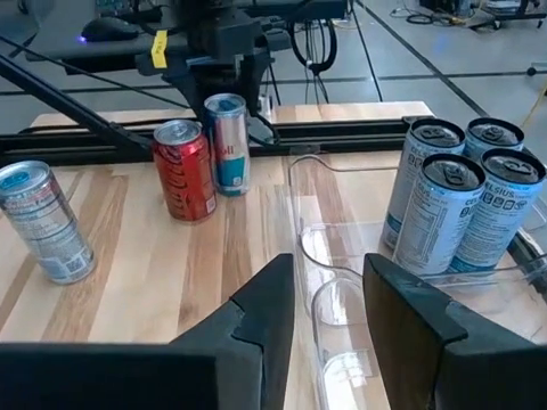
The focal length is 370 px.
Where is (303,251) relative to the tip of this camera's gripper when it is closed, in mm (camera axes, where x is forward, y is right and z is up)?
(355, 22, -39)

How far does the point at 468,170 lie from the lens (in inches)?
12.61

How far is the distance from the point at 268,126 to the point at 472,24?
4.67m

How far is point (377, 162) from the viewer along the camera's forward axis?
0.61 metres

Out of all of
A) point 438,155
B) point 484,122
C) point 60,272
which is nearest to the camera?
point 438,155

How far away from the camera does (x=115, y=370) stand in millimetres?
36

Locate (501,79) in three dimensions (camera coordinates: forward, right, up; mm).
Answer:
(3039, 1942, 1071)

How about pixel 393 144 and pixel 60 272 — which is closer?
pixel 60 272

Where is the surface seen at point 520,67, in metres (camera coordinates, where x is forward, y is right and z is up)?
(3.233, 2.240, 1.247)

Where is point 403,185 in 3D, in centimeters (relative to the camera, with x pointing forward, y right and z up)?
(39.4, 14.1, 2.1)

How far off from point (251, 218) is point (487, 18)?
5145mm

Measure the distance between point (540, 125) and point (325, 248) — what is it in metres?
2.73

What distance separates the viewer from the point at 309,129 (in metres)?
0.66

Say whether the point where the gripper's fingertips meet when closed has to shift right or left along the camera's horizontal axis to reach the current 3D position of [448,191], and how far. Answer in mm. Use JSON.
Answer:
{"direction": "right", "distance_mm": 128}

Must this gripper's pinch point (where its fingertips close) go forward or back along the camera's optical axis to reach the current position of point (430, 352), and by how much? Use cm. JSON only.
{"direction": "back", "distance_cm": 4.5}

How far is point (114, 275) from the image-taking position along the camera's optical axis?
441mm

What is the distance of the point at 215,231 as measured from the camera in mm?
493

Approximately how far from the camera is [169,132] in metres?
0.44

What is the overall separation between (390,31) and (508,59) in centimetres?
127.6

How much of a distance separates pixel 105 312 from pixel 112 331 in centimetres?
2.7

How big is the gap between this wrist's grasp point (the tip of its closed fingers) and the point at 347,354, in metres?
0.29

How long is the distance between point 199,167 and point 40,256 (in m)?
0.19

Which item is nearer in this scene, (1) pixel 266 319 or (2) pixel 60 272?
(1) pixel 266 319

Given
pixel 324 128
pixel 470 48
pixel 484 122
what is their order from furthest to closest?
pixel 470 48 → pixel 324 128 → pixel 484 122

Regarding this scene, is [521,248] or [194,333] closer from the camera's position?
[194,333]

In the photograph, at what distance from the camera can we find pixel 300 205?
53.0 cm

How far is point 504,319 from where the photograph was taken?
0.38m
